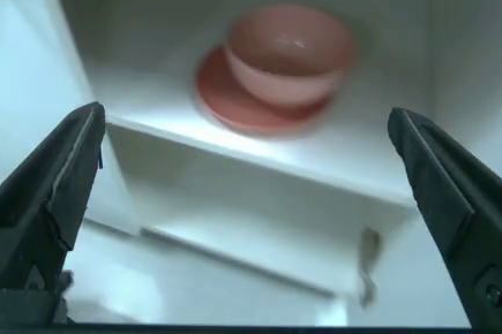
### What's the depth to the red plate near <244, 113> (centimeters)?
Maybe 44.2 centimeters.

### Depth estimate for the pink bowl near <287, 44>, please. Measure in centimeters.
It's 49.0 centimeters away.

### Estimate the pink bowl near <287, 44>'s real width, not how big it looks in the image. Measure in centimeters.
I'd estimate 14.7 centimeters.

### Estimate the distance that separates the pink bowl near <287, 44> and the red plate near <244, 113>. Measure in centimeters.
About 12.0 centimeters apart.

